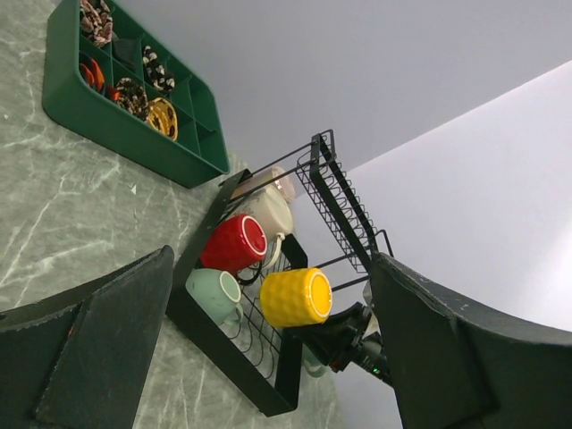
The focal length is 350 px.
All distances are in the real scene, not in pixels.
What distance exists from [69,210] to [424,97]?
0.855 metres

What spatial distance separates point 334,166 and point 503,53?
1.737 feet

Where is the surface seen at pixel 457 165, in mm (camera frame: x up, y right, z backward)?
(139, 471, -949)

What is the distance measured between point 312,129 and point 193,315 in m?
0.631

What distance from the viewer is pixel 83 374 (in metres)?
0.083

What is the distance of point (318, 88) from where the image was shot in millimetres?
823

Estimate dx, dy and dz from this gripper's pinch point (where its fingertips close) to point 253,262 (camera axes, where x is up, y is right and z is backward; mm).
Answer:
(-54, -44, -405)

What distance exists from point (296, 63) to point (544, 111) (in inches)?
25.96

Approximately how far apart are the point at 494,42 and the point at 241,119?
62.2cm

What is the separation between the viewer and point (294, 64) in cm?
75.9

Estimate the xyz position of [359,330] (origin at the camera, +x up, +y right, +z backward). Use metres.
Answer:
(-0.164, 0.108, -0.504)

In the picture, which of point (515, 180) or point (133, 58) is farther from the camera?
point (515, 180)

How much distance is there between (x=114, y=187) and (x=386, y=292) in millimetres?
477

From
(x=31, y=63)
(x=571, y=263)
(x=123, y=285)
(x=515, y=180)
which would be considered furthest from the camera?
(x=515, y=180)

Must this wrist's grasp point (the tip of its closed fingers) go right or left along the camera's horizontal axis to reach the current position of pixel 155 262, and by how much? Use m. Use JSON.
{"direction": "left", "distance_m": 0.042}

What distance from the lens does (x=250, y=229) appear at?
0.565 metres

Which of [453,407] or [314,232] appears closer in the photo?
[453,407]

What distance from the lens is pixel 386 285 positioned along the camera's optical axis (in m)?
0.124

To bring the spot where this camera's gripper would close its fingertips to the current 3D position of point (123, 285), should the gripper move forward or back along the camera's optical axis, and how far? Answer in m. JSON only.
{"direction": "back", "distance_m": 0.046}

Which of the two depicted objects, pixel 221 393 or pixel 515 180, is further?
pixel 515 180

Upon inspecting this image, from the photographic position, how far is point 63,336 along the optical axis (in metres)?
0.075

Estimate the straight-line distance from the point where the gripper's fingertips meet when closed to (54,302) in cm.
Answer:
8.1

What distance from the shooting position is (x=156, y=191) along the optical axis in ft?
1.909

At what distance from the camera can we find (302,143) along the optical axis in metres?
0.967

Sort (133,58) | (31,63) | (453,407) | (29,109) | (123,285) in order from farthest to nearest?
1. (133,58)
2. (31,63)
3. (29,109)
4. (123,285)
5. (453,407)

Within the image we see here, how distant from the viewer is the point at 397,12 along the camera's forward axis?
707mm

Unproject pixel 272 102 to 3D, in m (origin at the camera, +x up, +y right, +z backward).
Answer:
(0.272, -0.030, -0.831)
